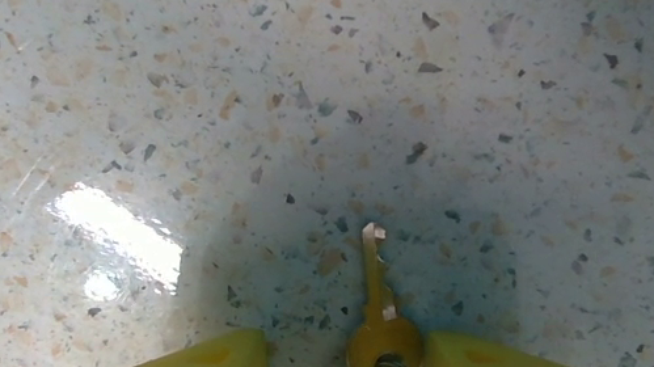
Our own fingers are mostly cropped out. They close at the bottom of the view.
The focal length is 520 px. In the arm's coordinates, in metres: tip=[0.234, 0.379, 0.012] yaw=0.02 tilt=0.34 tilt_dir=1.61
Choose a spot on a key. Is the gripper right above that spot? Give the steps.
Key: pixel (385, 336)
Where the gripper would land: (345, 355)
Error right in the picture ≈ 0.007 m
Error up in the picture ≈ 0.005 m
Picture right, in the arm's axes = (cos(yaw), sin(yaw)) = (cos(0.02), sin(0.02)) = (1.000, 0.020)
Picture up, in the arm's axes = (-sin(yaw), cos(yaw)) = (-0.020, 1.000)
Move = error right × picture right + error up × picture up = 0.007 × (1.000, 0.020) + 0.005 × (-0.020, 1.000) = (0.007, 0.005) m
Target = tip + move = (0.234, 0.379) + (0.007, 0.005) = (0.241, 0.384) m
Distance to move = √(0.007² + 0.005²) = 0.009 m
Lined up (within 0.02 m)? 0.009 < 0.02, so yes
